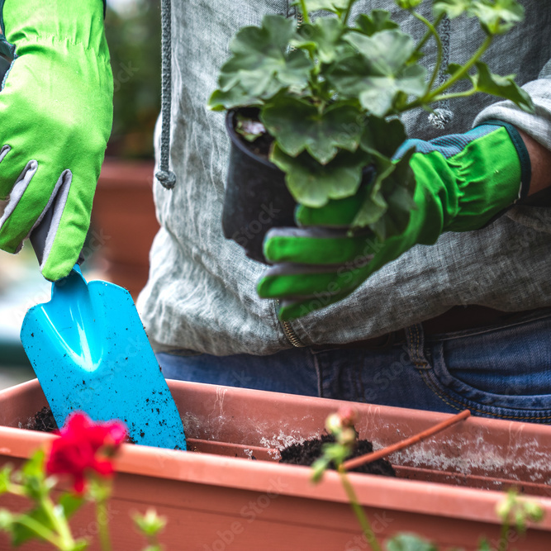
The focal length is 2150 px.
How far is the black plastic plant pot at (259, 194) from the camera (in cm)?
139.3
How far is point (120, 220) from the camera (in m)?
3.32
